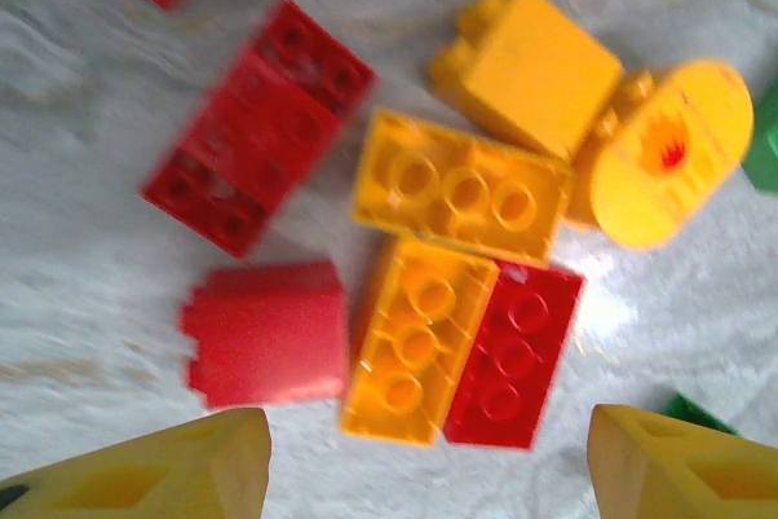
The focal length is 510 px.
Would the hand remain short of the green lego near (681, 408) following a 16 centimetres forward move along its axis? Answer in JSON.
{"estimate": false}
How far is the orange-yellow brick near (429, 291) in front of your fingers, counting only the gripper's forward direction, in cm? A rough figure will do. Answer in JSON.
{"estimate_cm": 6}
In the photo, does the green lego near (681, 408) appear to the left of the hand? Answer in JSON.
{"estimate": false}
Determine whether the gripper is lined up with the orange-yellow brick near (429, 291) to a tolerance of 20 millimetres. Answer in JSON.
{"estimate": true}
